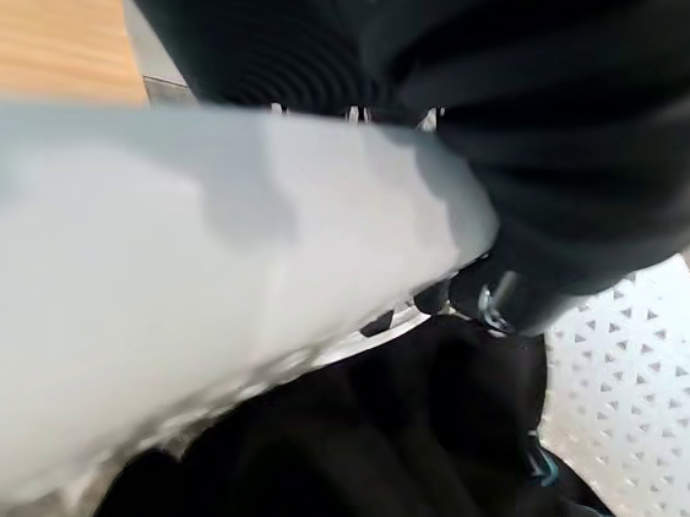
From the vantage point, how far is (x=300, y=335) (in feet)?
0.20

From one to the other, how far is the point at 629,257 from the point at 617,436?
201 millimetres

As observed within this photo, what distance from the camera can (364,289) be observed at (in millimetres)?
63

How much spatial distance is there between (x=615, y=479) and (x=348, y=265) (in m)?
0.24

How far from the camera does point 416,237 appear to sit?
0.06m

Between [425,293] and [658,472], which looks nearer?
[425,293]

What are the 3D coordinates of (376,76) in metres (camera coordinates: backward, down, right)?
(-0.064, -0.030, 0.005)

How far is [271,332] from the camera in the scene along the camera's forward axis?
0.186ft

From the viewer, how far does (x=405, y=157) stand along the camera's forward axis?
63mm

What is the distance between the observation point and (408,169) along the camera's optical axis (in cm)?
6.3

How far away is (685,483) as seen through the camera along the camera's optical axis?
0.18m

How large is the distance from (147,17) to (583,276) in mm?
86

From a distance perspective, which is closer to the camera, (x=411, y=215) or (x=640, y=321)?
(x=411, y=215)

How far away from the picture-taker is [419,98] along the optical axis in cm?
6.2

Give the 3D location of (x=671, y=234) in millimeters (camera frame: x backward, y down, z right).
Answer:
(-55, -4, 49)

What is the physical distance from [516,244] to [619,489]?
224 mm

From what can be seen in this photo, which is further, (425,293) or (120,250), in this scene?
(425,293)

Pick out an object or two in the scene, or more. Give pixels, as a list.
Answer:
- black garment [373,446]
